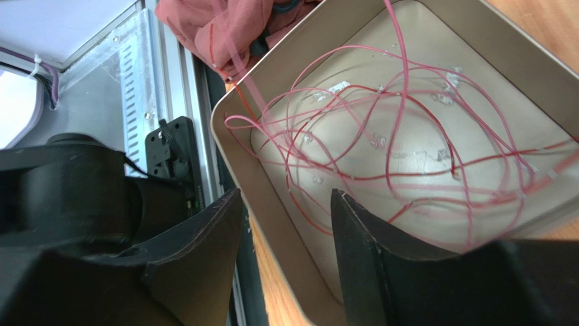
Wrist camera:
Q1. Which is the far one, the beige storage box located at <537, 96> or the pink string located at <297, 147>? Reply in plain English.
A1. Looks like the pink string.

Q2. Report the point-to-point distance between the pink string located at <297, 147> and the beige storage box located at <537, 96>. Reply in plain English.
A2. Around 6.5 in.

